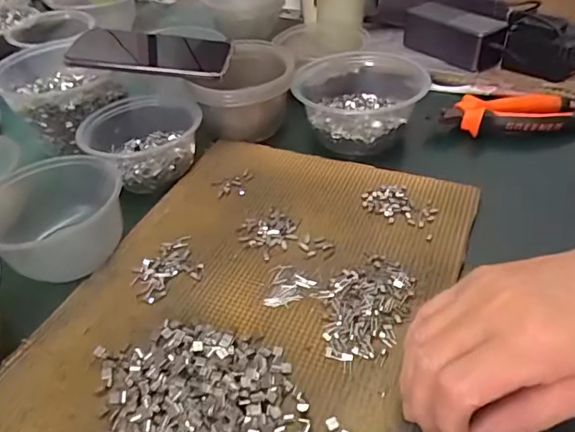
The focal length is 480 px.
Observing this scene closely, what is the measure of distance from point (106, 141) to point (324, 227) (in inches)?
10.65

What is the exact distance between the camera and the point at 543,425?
227 mm

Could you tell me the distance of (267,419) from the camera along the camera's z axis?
0.901 ft

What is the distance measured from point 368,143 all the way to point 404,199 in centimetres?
8.6

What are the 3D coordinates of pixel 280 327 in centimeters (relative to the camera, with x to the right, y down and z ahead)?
(-0.5, 7.6, 32.9)

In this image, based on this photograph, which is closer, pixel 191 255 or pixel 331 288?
pixel 331 288

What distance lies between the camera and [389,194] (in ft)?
1.385

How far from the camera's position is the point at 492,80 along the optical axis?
57.5cm

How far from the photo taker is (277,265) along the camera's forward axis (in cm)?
37.2

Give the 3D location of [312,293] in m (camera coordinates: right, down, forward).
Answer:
(0.018, 0.056, 0.348)

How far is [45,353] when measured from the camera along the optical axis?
32.9 cm

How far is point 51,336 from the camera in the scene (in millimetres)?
339

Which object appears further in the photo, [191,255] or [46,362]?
[191,255]

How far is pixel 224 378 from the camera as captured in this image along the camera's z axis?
0.959 feet

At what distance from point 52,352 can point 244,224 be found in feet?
0.559

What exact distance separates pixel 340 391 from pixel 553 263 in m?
0.141

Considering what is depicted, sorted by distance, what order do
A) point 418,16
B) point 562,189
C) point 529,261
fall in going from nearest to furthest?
1. point 529,261
2. point 562,189
3. point 418,16

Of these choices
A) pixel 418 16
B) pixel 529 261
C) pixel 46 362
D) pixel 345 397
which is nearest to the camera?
pixel 529 261

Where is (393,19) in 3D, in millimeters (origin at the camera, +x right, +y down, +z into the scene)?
(154, -285, 699)

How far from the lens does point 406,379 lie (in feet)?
0.843

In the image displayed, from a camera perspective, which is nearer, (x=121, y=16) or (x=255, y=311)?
(x=255, y=311)

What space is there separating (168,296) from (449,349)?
207mm

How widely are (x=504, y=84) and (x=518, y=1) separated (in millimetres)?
196
